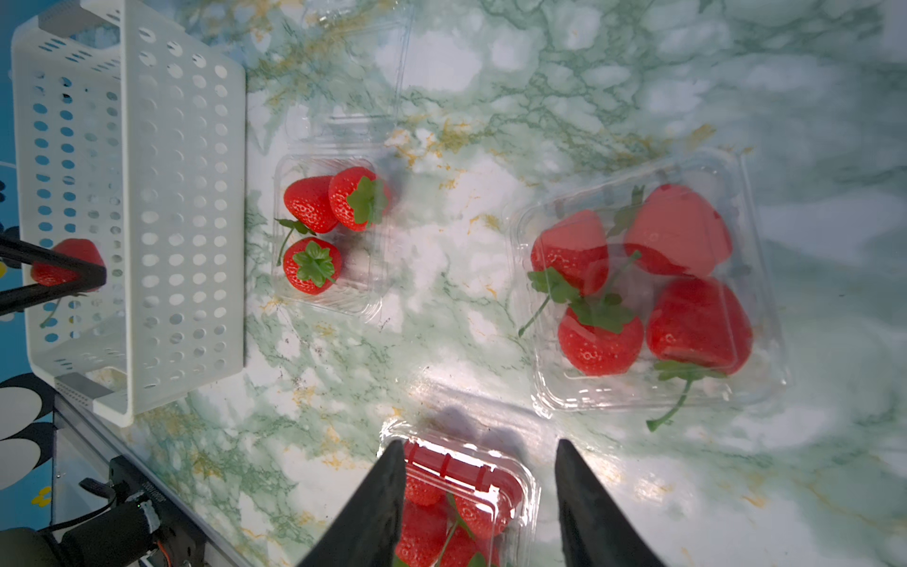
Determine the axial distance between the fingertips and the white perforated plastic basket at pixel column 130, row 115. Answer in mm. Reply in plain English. Only counting the approach direction, the white perforated plastic basket at pixel column 130, row 115 is forward of the fingertip plane by 165 millimetres.
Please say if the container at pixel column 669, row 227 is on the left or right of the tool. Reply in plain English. From the hand's current position, the container at pixel column 669, row 227 is to the right.
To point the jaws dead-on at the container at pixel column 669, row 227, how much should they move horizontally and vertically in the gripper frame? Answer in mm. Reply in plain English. To line the gripper up with the container at pixel column 669, row 227 in its own frame, it should move 84 millimetres to the right and 45 millimetres up.
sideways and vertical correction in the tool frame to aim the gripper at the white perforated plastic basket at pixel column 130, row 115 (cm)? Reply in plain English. The in-plane displacement from the gripper axis to the white perforated plastic basket at pixel column 130, row 115 amounts to 22.6 centimetres to the left and 8.4 centimetres up.
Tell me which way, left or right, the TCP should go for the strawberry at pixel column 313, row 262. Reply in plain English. With respect to the fingers, the strawberry at pixel column 313, row 262 is located on the left.
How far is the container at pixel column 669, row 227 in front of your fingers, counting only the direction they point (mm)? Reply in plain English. The fingertips would draw even with the container at pixel column 669, row 227 after a forward move of 69 millimetres.
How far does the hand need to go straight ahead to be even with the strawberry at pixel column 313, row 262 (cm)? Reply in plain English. For the fingertips to be even with the strawberry at pixel column 313, row 262, the arm must advance 14.4 centimetres.
